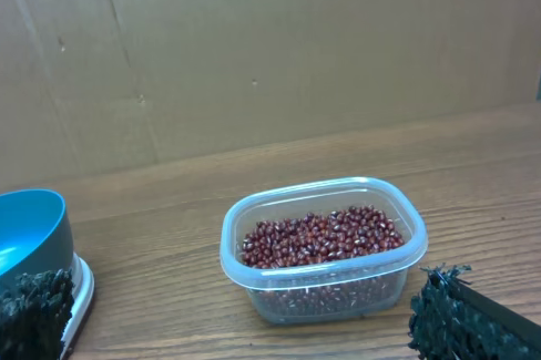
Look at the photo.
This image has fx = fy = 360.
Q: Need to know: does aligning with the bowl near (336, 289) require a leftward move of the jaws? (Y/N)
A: N
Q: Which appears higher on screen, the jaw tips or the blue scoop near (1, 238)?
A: the blue scoop near (1, 238)
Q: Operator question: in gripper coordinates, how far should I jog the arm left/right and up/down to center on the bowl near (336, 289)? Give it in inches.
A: right 2.5 in, down 4.9 in
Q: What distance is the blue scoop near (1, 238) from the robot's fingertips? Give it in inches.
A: 15.5 in
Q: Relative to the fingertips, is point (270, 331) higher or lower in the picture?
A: lower
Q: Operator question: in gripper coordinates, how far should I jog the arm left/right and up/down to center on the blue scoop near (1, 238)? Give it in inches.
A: left 10.5 in, down 6.5 in
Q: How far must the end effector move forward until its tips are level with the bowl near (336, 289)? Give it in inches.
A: 5.1 in
